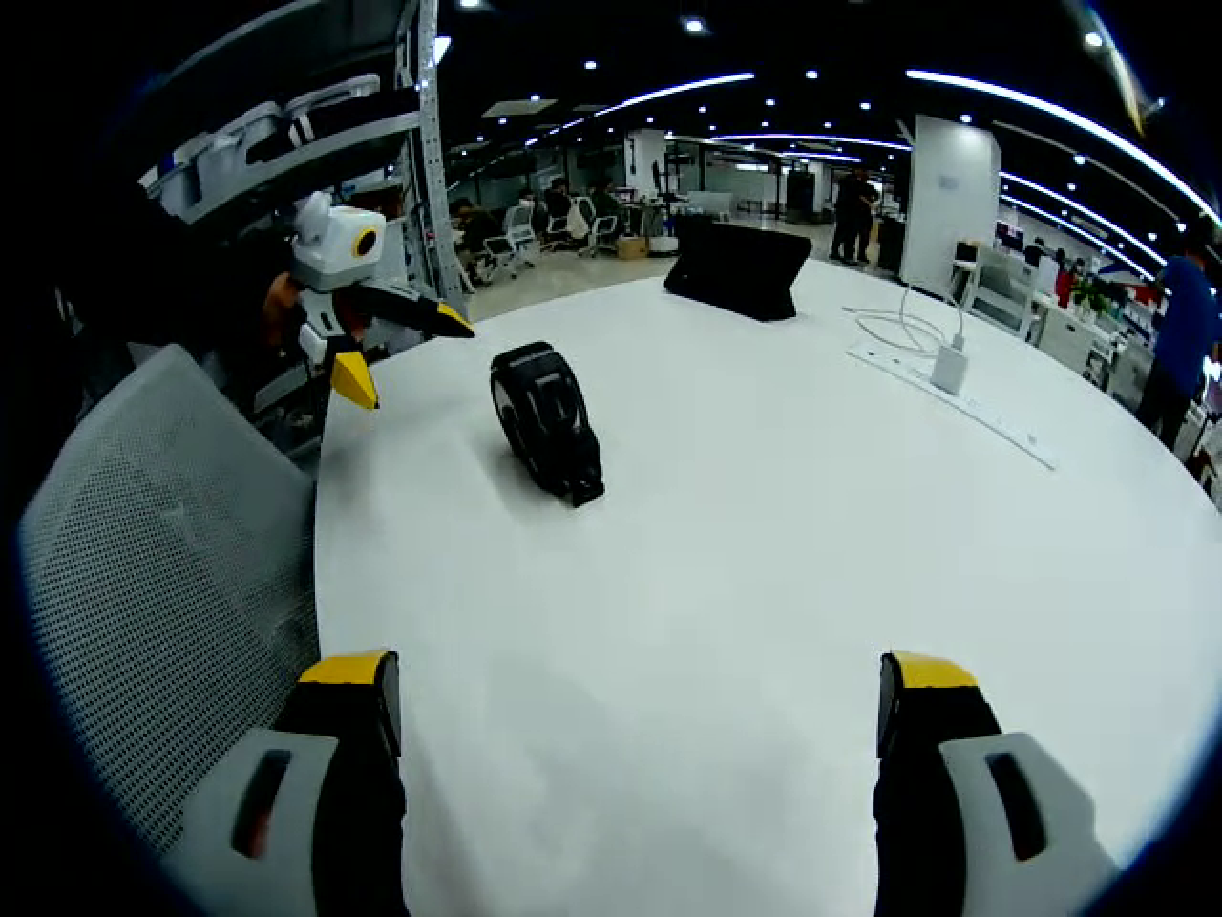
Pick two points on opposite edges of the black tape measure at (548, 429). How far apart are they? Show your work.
Actual span ≈ 10.7 cm
Endpoints: (519, 349), (577, 505)
Span in the image = sqrt((577 - 519)^2 + (505 - 349)^2) = 166 px
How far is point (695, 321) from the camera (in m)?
0.520
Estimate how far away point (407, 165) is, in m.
1.006
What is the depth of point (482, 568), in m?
0.223
